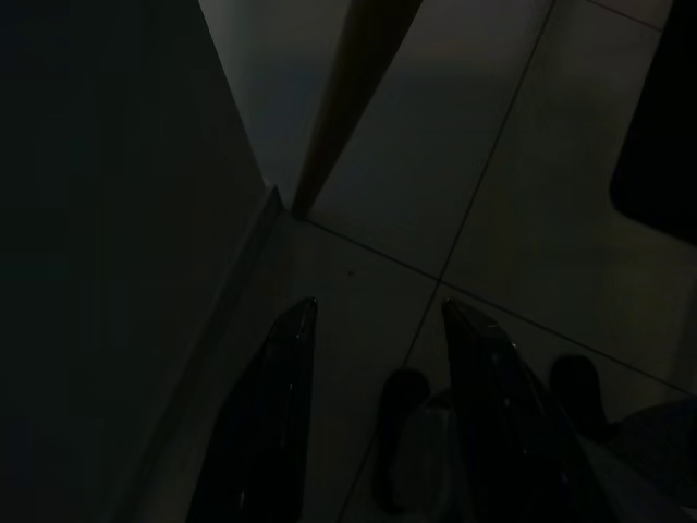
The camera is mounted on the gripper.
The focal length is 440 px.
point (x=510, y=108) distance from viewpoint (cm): 77.5
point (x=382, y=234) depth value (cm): 70.7
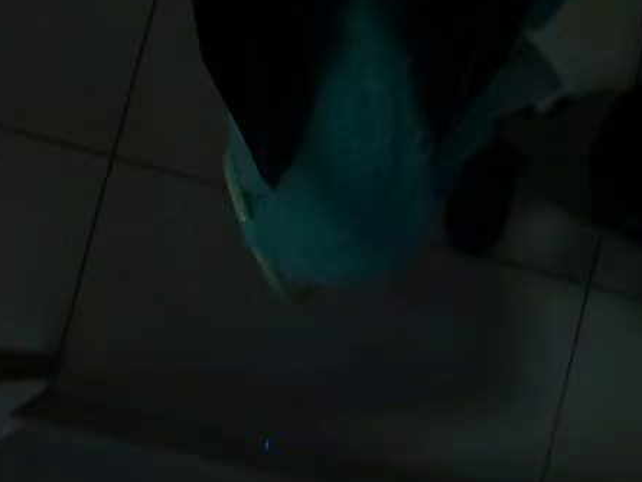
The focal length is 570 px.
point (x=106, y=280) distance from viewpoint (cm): 64.7
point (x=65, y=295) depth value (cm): 64.3
